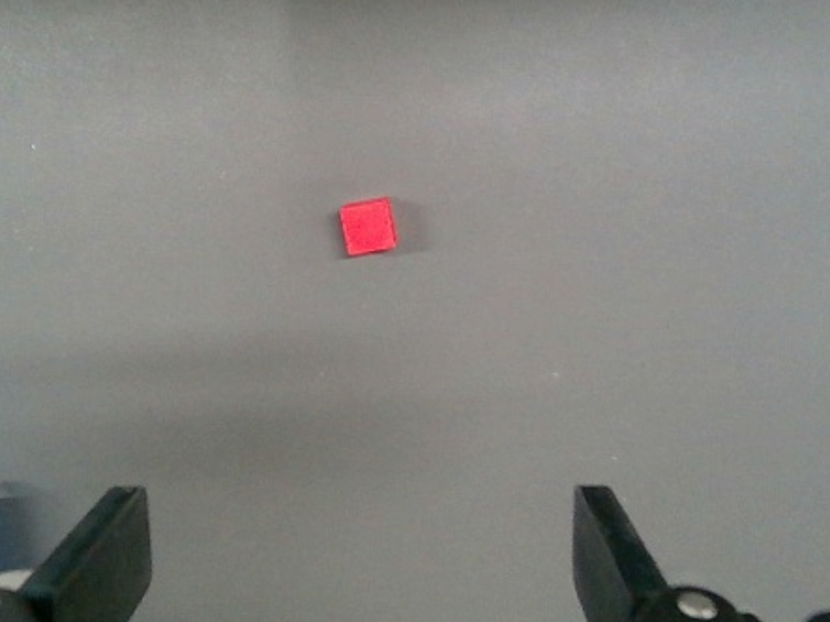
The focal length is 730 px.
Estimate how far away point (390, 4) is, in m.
0.550
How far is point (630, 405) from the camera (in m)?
0.584
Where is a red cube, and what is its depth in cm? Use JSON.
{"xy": [366, 222], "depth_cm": 56.3}
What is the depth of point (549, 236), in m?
0.569
